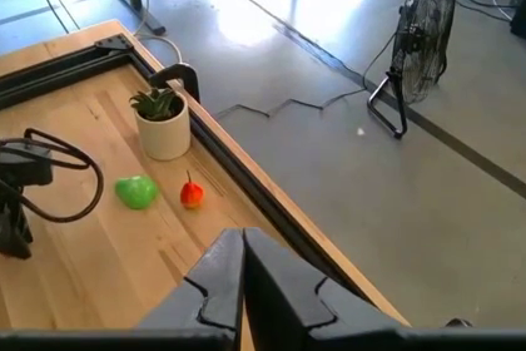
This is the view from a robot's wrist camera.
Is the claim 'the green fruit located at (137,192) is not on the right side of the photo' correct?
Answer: yes
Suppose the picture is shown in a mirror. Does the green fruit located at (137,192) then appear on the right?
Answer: yes
